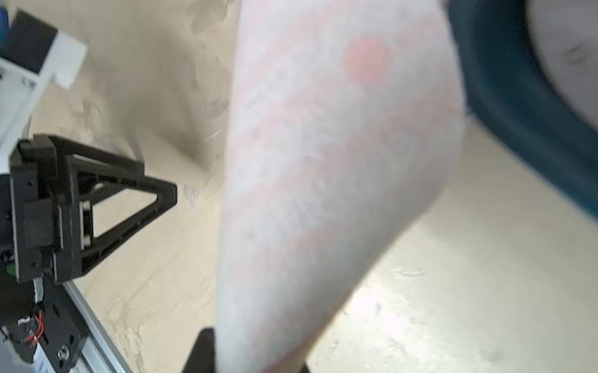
Is the distance from the camera to the surface at (93, 7) smaller than the distance from the camera to the surface at (364, 300)? Return JSON.

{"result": false}

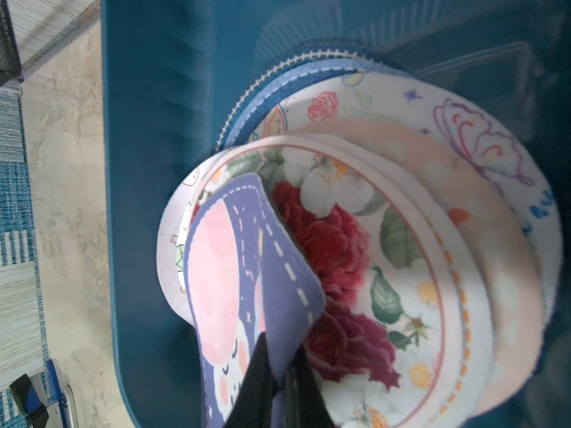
Is the distance from the camera to the pink-and-white cartoon bear at (236, 266) smaller than the distance from the camera to the peach coaster at (495, 229)? Return JSON.

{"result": false}

